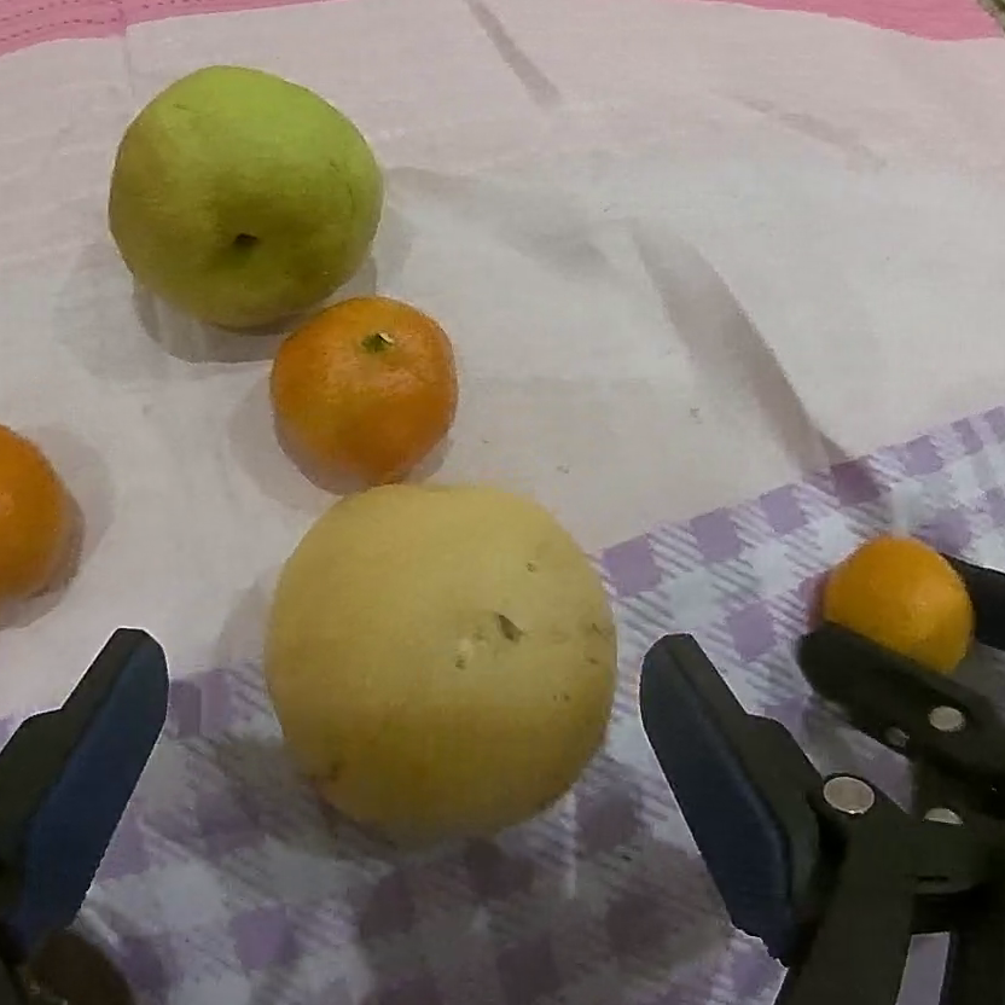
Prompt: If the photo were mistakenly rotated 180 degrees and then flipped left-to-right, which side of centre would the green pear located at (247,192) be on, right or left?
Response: Left.

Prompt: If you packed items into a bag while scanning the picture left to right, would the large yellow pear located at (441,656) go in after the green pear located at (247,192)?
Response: Yes.

